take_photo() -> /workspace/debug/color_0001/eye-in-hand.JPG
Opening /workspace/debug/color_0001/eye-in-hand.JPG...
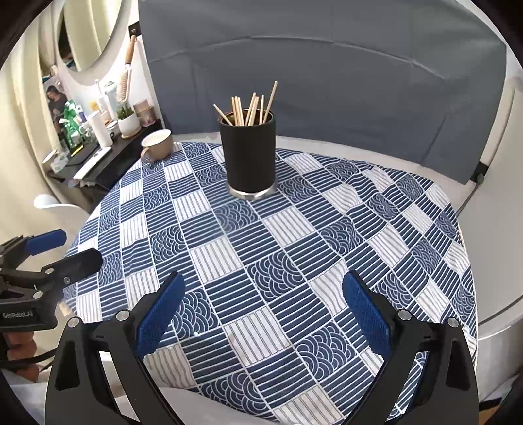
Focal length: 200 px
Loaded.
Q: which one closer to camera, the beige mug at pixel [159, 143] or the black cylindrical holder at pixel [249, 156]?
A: Comparing the beige mug at pixel [159, 143] and the black cylindrical holder at pixel [249, 156], the smaller distance from the camera belongs to the black cylindrical holder.
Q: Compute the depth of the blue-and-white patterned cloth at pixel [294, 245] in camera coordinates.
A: Relative to the camera, the blue-and-white patterned cloth at pixel [294, 245] sits at a depth of 35.2 cm.
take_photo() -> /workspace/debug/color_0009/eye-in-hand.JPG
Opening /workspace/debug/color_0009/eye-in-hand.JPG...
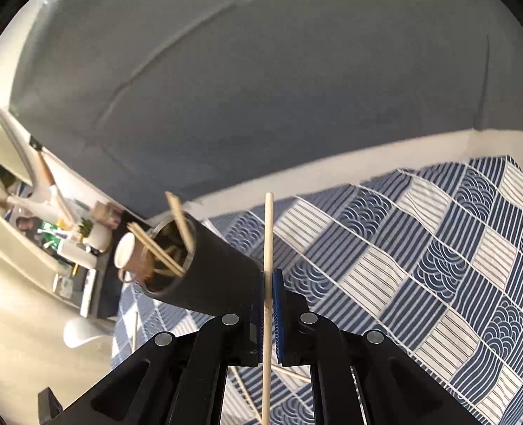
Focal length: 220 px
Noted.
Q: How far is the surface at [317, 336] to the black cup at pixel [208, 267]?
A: distance from the surface at [317, 336] to the black cup at pixel [208, 267] is roughly 16.8 cm
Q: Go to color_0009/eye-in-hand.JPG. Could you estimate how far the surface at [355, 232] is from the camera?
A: The distance between the lens and the surface at [355, 232] is 29.8 cm.
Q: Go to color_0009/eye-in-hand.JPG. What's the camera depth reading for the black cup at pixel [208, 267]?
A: The black cup at pixel [208, 267] lies at roughly 21.6 cm from the camera.
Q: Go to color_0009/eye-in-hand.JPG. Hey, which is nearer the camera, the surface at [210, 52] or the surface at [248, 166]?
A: Looking at the surface at [210, 52] and the surface at [248, 166], what sits nearer the lens is the surface at [210, 52].
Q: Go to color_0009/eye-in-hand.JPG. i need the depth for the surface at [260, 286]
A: The surface at [260, 286] appears at a camera distance of 10.4 cm.
